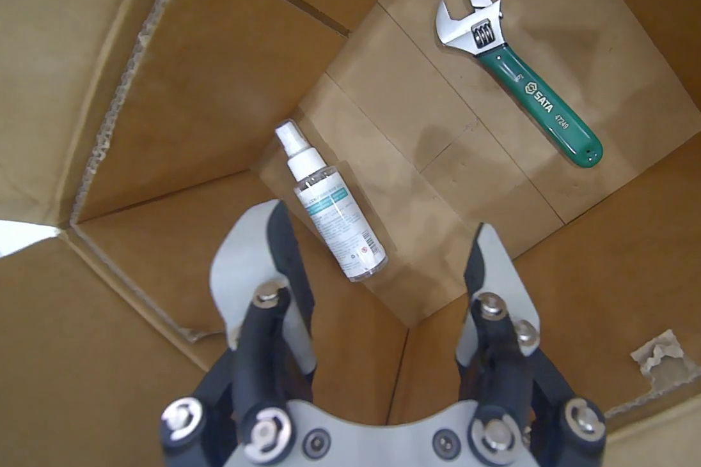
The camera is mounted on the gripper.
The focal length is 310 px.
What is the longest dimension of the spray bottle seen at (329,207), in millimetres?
About 140 millimetres
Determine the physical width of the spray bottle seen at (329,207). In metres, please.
About 0.037 metres
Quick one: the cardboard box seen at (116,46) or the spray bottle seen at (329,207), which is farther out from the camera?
The spray bottle
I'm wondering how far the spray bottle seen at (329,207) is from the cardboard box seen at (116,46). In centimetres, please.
About 15.6 centimetres
